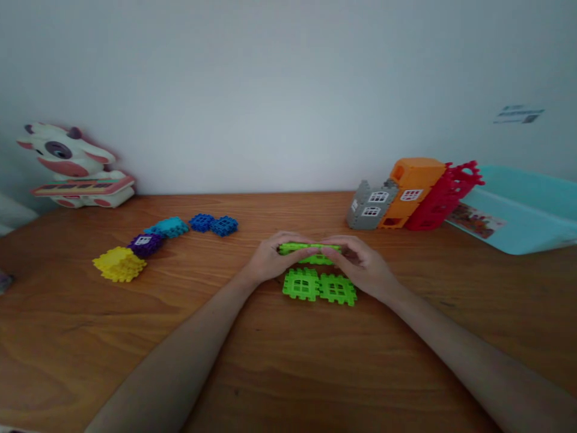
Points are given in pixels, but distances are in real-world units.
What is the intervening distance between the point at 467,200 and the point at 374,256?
0.949ft

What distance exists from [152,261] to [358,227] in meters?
0.464

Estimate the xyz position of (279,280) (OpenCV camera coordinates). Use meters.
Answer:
(-0.018, 0.150, 0.343)

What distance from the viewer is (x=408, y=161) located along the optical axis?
35.7 centimetres

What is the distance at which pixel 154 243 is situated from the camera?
0.362m

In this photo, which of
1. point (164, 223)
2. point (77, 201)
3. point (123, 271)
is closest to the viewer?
point (123, 271)

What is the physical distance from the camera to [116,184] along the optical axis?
1.570ft

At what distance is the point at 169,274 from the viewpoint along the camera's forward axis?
1.101ft

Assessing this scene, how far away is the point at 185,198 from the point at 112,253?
35.0 centimetres

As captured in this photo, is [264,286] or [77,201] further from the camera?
[77,201]

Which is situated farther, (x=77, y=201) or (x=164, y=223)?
(x=77, y=201)

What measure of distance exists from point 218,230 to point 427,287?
0.401 metres

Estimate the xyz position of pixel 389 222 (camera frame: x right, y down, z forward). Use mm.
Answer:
(237, 17, 503)

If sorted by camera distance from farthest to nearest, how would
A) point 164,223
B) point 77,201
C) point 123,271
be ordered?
point 77,201, point 164,223, point 123,271

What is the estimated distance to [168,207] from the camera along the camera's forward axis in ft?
1.753

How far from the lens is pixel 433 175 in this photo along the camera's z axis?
1.173 ft

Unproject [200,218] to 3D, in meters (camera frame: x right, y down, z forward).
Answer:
(-0.234, 0.005, 0.464)

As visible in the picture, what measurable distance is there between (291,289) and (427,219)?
34.1 centimetres

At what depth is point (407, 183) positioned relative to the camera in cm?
36.6

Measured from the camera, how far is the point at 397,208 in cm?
41.8

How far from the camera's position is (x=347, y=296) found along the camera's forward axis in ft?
1.033

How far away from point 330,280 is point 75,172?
2.477 ft
